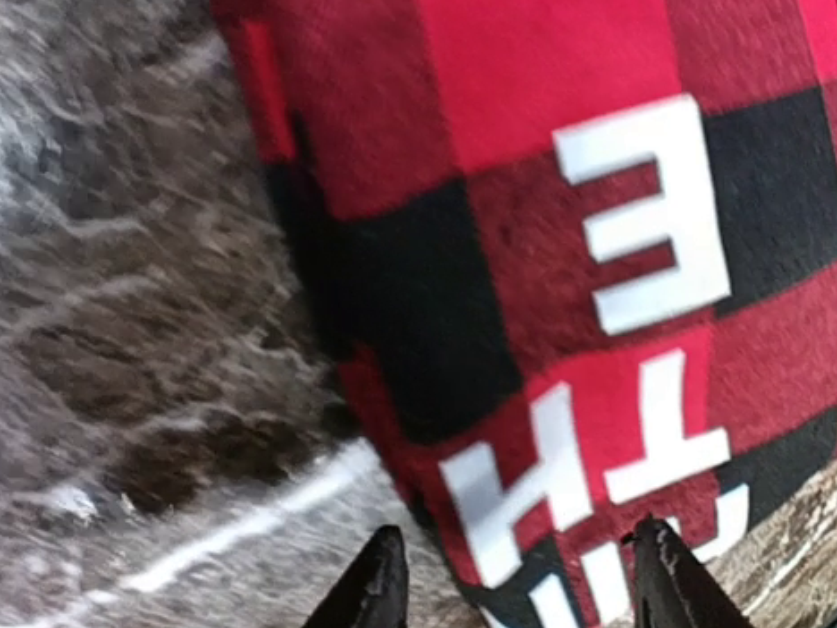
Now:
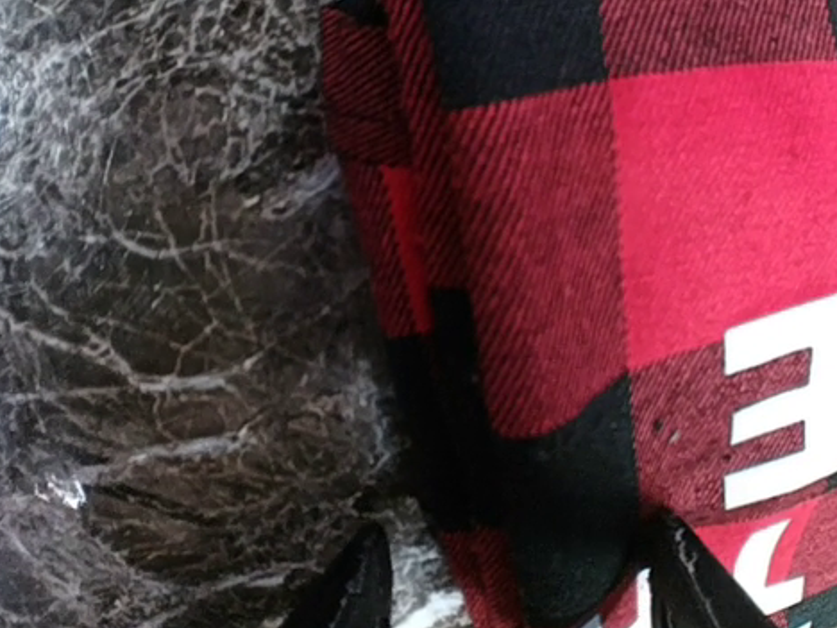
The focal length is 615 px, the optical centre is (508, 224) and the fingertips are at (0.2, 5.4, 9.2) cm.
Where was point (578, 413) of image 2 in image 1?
[409, 203]
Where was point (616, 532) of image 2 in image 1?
[488, 351]
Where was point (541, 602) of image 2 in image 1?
[415, 413]
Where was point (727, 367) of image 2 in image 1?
[563, 171]
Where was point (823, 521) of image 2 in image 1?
[727, 359]
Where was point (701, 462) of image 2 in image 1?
[563, 276]
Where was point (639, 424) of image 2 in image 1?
[485, 230]
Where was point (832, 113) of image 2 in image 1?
out of view
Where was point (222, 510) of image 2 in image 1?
[143, 347]
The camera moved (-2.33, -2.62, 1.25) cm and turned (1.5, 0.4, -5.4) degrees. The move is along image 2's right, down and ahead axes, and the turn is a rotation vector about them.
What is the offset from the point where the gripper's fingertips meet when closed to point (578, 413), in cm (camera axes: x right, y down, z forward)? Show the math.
Same point in image 1: (409, 203)
Lens distortion: small
Corrected for the turn = (409, 203) rotated by (-1.5, -0.4, 5.4) degrees = (406, 210)
Shift in y = 210 - 413 = -203 px
Pixels from centre = 210 - 224 = -14 px
Depth = (focal length × move down - pixels from centre × move ahead) / shift = (615 × (-2.62) - (-14) × 1.25) / (-203) = (-1611.3 - (-17.5)) / (-203) = -1593.8 / (-203) = 7.9 cm
Right of the camera = (x - centre x) × depth / focal length = (578 - 508) × 7.9 / 615 = 0.9 cm
Down from the camera = (y - centre y) × depth / focal length = (413 - 224) × 7.9 / 615 = 2.4 cm
Offset = (right, down, depth) - fingertips = (0.9, 2.4, 7.9) - (0.2, 5.4, 9.2) = (0.7, -3.0, -1.3) cm
Between the fingers? no
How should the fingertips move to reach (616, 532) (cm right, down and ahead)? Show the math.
Same point in image 1: (488, 351)
Lens distortion: too large to triangulate
Estimated depth ≈ 8.3 cm
Right of the camera ≈ 1.6 cm
Down from the camera ≈ 4.6 cm
Offset = (right, down, depth) - fingertips = (1.6, 4.6, 8.3) - (0.2, 5.4, 9.2) = (1.4, -0.8, -0.9) cm
Between the fingers? maybe
